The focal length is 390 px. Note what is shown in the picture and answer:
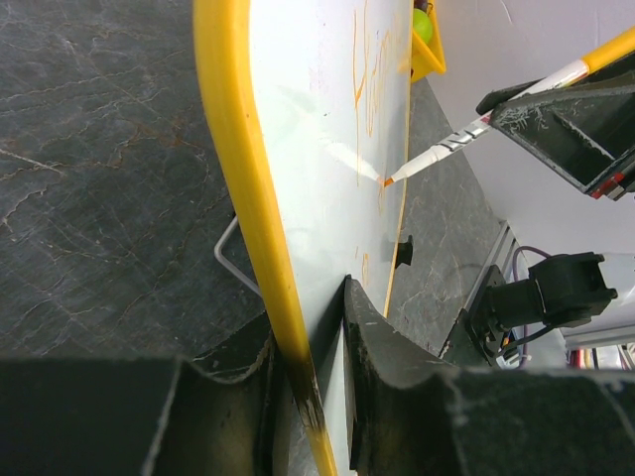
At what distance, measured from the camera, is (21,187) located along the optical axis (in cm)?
19.2

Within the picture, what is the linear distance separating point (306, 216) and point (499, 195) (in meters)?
0.793

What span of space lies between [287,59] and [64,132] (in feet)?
0.666

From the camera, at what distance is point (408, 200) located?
20.06 inches

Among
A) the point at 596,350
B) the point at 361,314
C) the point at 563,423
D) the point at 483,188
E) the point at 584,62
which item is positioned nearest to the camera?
the point at 563,423

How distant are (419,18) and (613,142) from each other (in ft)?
1.633

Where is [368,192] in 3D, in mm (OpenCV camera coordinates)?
(22, -22, 187)

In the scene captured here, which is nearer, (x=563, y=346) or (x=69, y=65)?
(x=69, y=65)

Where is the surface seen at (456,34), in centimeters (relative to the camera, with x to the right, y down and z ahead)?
(24.8, -38.2, 71.9)

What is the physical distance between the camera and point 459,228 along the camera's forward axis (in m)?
0.612

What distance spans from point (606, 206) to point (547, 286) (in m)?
0.347

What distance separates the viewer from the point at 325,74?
9.7cm

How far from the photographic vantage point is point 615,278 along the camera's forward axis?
0.462 meters

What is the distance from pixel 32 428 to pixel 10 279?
0.190m

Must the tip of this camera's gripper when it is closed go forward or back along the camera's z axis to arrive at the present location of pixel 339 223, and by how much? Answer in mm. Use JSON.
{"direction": "back", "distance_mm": 23}

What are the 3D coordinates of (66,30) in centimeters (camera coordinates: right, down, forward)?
(-15.9, -12.9, 23.8)

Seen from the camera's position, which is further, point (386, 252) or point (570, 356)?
point (570, 356)

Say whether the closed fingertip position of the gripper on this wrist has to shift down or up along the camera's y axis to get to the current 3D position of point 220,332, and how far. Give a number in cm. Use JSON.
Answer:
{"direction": "down", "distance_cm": 4.0}

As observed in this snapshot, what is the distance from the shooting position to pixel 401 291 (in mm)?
421

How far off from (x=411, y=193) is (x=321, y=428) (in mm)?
437

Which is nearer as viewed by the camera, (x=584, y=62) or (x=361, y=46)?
(x=361, y=46)

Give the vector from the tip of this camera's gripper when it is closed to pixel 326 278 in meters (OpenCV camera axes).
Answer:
(0.003, -0.008, -0.037)

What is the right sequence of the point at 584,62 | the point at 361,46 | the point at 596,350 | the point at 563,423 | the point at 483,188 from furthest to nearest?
the point at 596,350 > the point at 483,188 > the point at 584,62 > the point at 361,46 > the point at 563,423

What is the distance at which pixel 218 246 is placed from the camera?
10.29 inches

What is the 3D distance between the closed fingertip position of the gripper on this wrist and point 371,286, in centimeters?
7.9

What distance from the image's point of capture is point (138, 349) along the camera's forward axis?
0.207 metres

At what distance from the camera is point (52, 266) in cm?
19.0
